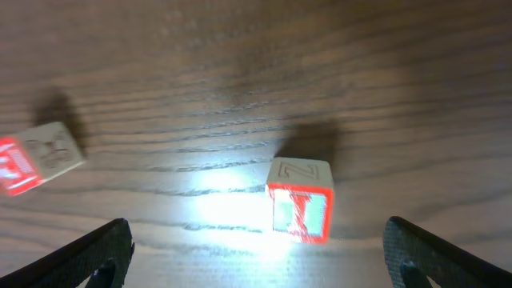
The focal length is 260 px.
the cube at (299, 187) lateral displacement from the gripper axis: 2.0 centimetres right.
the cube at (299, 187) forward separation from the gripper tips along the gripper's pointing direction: 2.2 centimetres.
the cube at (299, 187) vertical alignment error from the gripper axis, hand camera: 0.7 centimetres up.
